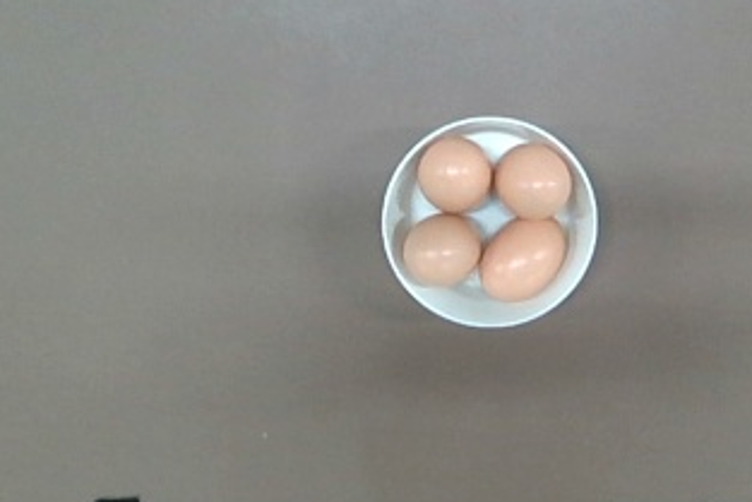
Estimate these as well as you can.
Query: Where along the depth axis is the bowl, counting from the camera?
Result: ~0.525 metres.
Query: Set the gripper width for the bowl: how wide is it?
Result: ~0.120 metres.
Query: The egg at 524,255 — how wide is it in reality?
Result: ~0.045 metres.
